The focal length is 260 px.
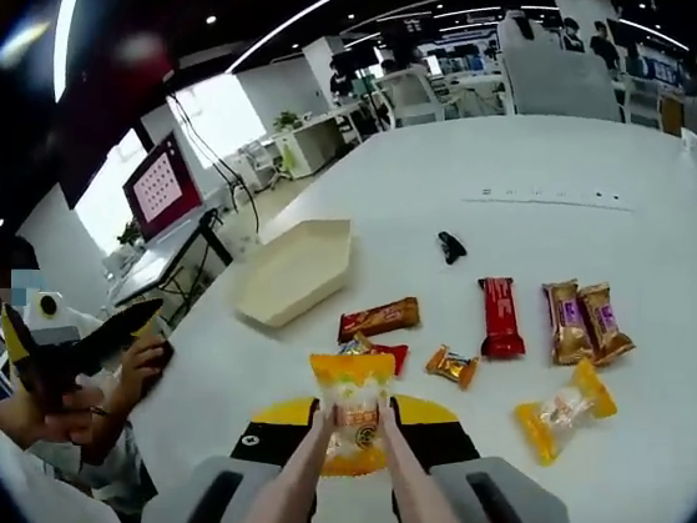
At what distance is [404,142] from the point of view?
0.742 metres

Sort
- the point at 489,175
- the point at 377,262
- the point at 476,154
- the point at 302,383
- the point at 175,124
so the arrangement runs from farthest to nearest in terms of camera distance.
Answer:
the point at 175,124
the point at 476,154
the point at 489,175
the point at 377,262
the point at 302,383

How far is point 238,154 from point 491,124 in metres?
4.449

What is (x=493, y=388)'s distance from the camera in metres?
0.164

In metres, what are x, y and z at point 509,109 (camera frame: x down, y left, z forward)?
(-1.048, -1.068, 1.315)

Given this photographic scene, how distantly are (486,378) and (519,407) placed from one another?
1.54 inches

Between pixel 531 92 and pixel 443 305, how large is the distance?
917mm

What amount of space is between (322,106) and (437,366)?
668.8 cm

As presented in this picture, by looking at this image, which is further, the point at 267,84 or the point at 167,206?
the point at 267,84

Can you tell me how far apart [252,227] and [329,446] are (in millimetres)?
466

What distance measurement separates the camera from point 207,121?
3.864 meters

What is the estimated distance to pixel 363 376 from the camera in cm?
13.6

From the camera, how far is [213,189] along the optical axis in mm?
4192

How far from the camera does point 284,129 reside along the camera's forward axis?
11.876 feet

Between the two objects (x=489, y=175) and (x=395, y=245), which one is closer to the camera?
(x=395, y=245)

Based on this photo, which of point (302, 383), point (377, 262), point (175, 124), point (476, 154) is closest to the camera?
point (302, 383)

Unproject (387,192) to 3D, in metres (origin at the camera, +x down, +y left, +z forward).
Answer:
(-0.135, -0.075, 0.500)

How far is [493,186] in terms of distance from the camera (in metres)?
0.377

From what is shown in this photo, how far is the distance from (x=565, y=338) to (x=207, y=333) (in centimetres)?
46.6

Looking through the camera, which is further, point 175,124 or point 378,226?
point 175,124

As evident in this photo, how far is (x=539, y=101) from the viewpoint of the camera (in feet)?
2.012

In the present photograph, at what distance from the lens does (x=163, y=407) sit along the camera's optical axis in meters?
0.280

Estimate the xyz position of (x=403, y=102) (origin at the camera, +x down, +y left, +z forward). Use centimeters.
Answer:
(-122.0, -40.8, 172.7)
